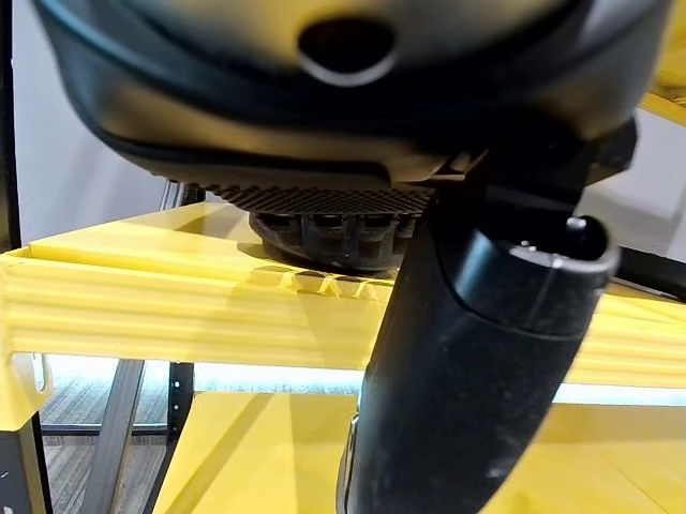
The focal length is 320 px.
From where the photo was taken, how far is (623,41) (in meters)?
0.044

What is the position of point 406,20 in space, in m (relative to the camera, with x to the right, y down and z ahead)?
(0.007, -0.032, 0.041)

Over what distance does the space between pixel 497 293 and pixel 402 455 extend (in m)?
0.054

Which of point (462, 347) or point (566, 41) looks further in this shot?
point (462, 347)

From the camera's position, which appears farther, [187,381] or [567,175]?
[187,381]

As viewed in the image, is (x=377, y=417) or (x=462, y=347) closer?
(x=462, y=347)

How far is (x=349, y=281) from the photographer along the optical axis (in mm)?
134

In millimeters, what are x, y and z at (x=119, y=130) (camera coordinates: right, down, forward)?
(-37, -23, 52)

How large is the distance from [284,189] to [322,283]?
63mm

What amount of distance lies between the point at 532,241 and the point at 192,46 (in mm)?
67

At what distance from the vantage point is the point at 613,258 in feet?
0.204

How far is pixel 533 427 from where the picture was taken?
0.076 m

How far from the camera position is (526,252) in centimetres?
6.2

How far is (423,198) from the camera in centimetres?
7.9

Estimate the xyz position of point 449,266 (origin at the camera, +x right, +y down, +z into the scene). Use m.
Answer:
(0.021, -0.001, 0.070)

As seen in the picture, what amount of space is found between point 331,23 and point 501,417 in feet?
0.272

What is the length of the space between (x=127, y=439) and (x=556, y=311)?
0.550 m

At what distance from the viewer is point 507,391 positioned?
0.238ft

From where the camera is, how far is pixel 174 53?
4.3 cm

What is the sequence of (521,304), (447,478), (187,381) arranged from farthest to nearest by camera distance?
(187,381) → (447,478) → (521,304)

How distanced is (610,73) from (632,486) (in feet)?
2.551

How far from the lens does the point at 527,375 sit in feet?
0.230

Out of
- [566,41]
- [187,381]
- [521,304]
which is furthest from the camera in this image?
[187,381]
